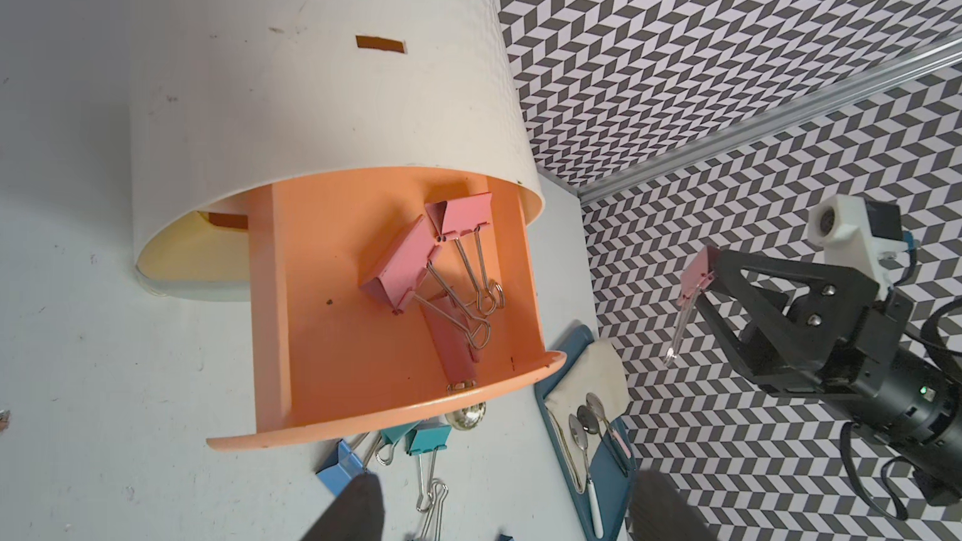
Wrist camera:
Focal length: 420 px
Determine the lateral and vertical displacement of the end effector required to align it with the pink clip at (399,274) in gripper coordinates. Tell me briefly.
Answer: The gripper should go 1.9 in left and 1.3 in down.
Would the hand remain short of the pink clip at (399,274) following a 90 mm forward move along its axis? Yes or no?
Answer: Yes
